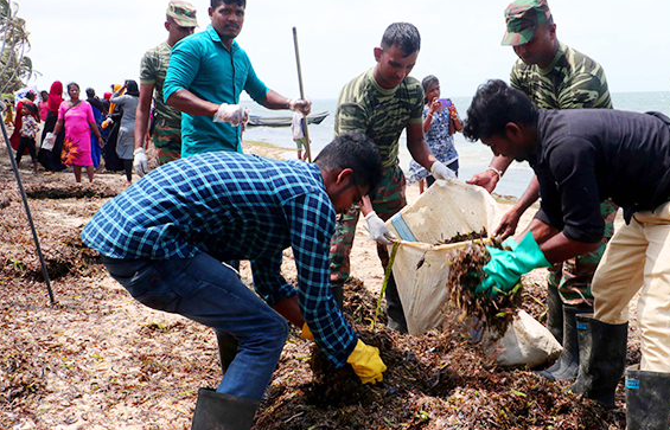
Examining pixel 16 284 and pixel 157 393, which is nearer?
pixel 157 393

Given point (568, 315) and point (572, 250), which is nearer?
point (572, 250)

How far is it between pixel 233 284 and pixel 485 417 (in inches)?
44.6

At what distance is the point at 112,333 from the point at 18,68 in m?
39.0

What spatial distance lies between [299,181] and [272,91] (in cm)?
200

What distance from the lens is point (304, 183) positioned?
2.09m

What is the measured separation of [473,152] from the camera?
23703mm

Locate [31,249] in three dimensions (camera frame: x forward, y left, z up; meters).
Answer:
(4.88, 2.57, -0.29)

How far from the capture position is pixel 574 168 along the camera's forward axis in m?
2.07

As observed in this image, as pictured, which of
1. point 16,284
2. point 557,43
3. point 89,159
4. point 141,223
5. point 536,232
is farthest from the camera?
point 89,159

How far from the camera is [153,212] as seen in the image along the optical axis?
202 centimetres

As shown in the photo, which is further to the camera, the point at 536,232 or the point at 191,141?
the point at 191,141

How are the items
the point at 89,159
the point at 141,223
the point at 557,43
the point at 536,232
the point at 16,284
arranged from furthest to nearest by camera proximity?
1. the point at 89,159
2. the point at 16,284
3. the point at 557,43
4. the point at 536,232
5. the point at 141,223

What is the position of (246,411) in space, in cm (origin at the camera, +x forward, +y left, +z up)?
(203, 32, -71)

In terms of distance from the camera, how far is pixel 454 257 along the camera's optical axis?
287 centimetres

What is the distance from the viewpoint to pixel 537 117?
227 centimetres

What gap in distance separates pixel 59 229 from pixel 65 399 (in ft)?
11.4

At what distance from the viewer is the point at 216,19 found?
134 inches

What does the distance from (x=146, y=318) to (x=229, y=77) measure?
68.2 inches

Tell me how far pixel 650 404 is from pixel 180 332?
8.98 ft

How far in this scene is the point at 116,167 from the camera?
11.9m

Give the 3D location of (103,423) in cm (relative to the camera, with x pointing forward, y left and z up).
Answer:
(265, 108, -98)

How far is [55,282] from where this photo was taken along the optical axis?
14.8 feet
